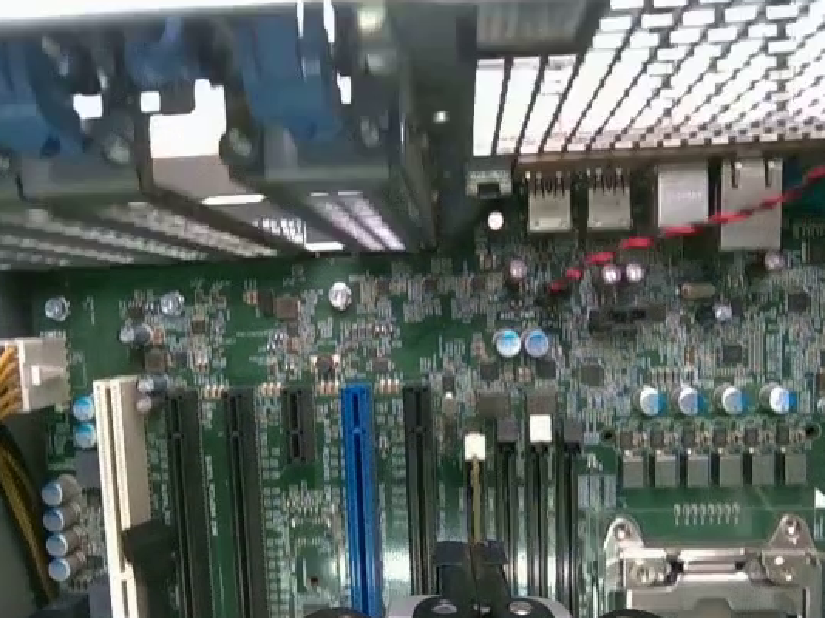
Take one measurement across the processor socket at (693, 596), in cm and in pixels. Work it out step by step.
Physical size ≈ 7.3 cm
Opposite edges: (604, 596), (822, 596)
Size in pixels = 822 - 604 = 218 px
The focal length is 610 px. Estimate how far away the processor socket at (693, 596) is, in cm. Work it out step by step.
Depth = focal length × physical size / size in pixels = 610 × 7.3 / 218 = 20.4 cm
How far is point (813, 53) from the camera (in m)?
0.106
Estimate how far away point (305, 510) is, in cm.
21.3
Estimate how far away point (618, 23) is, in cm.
9.2
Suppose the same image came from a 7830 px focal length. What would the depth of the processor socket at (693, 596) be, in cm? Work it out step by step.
Depth = focal length × physical size / size in pixels = 7830 × 7.3 / 218 = 262.2 cm
